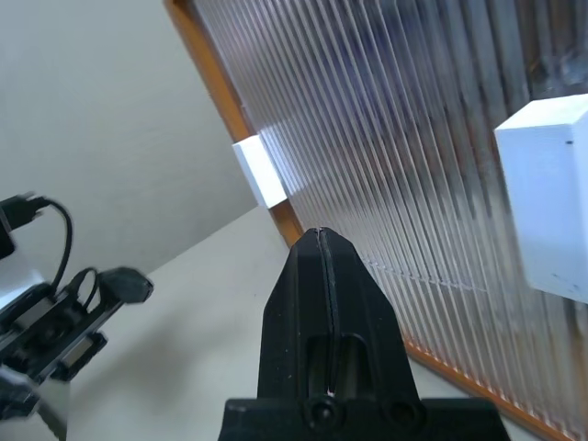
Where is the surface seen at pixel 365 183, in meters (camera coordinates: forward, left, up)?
(0.206, -0.043, 0.021)

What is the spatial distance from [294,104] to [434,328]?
163 millimetres

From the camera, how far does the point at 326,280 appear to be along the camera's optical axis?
0.079 meters

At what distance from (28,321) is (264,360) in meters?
0.238

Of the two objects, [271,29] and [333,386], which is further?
[271,29]

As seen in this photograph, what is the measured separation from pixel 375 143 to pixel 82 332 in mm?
242

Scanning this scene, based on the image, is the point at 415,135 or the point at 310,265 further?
the point at 415,135

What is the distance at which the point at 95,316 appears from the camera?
0.904 feet

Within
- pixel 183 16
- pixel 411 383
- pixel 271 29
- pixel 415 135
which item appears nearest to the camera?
pixel 411 383

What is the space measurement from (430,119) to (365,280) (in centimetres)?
9.3

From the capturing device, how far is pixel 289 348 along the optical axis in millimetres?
67

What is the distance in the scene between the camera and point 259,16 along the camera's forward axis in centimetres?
20.6

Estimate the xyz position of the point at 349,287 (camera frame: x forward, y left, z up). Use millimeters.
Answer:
(77, -13, -14)

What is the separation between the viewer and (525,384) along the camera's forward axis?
0.603 feet

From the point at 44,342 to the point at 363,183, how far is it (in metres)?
0.232

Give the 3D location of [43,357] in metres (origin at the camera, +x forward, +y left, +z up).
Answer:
(0.238, 0.162, -0.091)

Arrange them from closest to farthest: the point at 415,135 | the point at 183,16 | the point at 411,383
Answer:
the point at 411,383 < the point at 415,135 < the point at 183,16

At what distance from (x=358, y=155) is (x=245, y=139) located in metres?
0.138

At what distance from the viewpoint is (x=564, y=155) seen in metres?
0.098

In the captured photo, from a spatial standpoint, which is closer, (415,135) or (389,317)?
(389,317)

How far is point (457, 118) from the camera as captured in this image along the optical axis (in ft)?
0.442

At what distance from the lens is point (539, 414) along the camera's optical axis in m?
0.187

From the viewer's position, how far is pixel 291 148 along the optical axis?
26.1 centimetres
